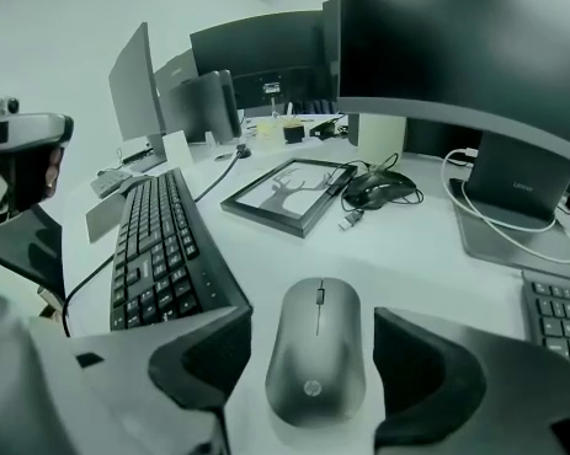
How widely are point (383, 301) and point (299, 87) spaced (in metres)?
0.79

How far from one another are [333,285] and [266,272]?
0.247 feet

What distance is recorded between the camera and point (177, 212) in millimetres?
259

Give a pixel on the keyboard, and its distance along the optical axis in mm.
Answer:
[163,250], 204 mm

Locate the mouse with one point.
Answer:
[317, 385]

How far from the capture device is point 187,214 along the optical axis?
9.88 inches

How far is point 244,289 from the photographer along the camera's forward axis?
0.18 m

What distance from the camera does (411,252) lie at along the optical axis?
167 millimetres

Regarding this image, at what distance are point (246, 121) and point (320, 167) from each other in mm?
914

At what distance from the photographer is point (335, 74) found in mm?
494

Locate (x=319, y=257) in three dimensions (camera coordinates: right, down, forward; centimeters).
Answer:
(3.5, 3.2, 19.0)

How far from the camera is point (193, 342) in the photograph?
6.5cm

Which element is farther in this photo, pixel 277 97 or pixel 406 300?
pixel 277 97

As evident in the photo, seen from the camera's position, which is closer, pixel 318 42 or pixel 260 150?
pixel 260 150

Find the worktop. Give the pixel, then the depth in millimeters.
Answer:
[414,250], 168 millimeters

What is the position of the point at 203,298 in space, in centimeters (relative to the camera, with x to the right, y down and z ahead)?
(-6.9, 6.0, 15.1)

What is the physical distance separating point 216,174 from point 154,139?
22.65 inches

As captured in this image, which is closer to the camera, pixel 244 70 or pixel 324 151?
pixel 324 151

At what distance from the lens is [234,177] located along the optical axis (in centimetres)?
38.3

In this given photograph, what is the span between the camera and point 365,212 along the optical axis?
232mm
